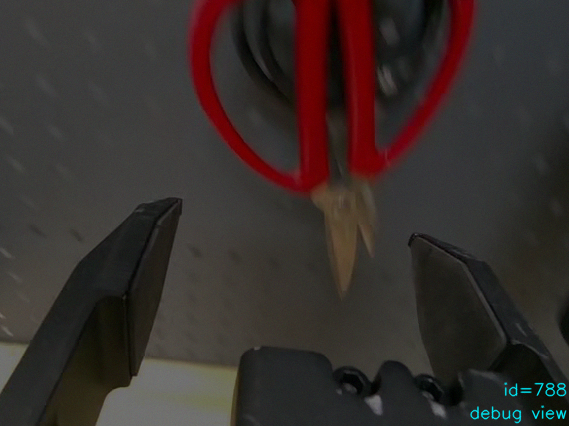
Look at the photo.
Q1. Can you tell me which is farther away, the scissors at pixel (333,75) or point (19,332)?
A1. point (19,332)

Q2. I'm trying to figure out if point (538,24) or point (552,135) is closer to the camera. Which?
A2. point (538,24)

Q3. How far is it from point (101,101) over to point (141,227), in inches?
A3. 4.2 inches

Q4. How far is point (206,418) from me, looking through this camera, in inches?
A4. 12.1 inches

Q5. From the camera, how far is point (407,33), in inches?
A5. 5.2 inches

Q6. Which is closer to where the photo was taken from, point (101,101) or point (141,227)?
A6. point (141,227)

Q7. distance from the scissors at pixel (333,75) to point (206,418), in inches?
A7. 10.9 inches

